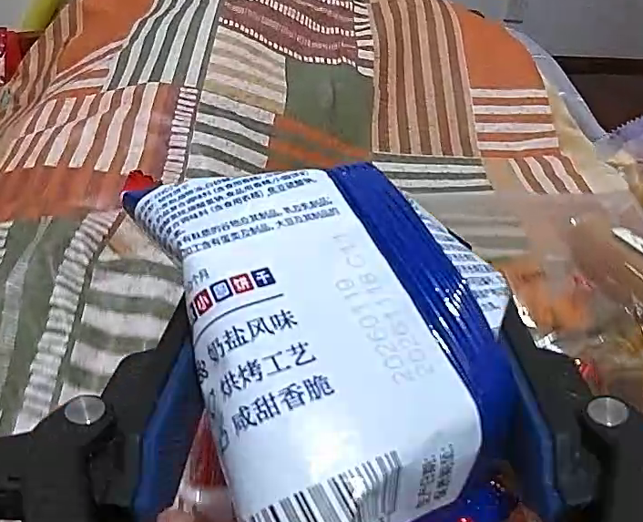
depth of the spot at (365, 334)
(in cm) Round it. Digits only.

9

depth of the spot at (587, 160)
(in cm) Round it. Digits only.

57

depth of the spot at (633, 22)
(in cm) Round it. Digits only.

187

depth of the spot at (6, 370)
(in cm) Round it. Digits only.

26

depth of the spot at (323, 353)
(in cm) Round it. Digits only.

8

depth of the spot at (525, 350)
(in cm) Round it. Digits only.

9

